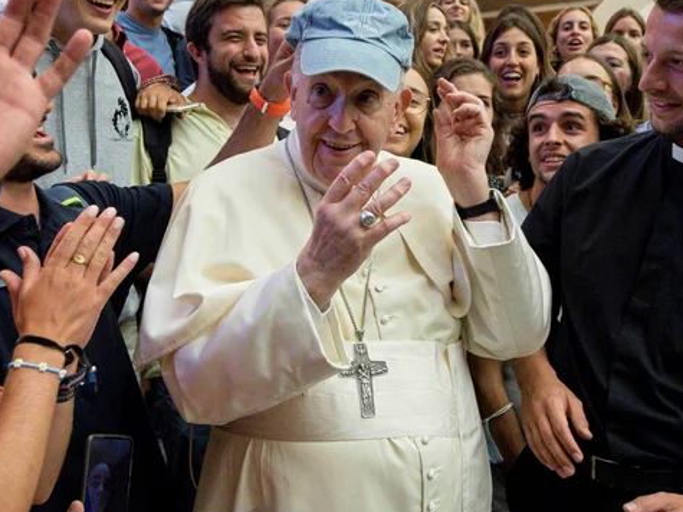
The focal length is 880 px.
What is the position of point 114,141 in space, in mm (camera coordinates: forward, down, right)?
(2952, -389, -773)

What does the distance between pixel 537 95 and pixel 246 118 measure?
50.8 inches

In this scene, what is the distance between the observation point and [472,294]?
2100 mm

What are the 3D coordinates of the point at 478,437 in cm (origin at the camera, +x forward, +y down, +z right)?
(215, 44, 33)

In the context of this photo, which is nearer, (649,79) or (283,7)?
(649,79)

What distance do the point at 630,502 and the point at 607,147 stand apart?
3.24 ft

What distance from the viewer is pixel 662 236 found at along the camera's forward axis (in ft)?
7.60

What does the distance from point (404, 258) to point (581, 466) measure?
2.44ft

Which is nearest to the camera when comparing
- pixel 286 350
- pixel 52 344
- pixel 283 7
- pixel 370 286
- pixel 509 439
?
pixel 52 344

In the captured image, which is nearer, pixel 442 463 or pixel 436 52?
pixel 442 463

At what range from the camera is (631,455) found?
7.29ft

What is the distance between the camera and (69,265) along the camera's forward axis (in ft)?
5.11

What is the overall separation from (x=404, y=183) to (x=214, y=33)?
217 cm

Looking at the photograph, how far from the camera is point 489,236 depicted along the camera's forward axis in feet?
6.71

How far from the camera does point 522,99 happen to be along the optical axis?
4.62 meters

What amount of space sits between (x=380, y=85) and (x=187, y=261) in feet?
2.01

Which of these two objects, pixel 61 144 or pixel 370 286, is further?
pixel 61 144

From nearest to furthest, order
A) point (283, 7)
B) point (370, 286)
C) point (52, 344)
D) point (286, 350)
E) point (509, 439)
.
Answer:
point (52, 344)
point (286, 350)
point (370, 286)
point (509, 439)
point (283, 7)

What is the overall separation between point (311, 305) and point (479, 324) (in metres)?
0.56

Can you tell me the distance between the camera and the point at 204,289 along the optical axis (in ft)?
6.19

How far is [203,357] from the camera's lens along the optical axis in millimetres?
1797

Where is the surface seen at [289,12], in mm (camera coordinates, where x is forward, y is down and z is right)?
(4302, -1199, -255)

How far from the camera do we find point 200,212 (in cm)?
203
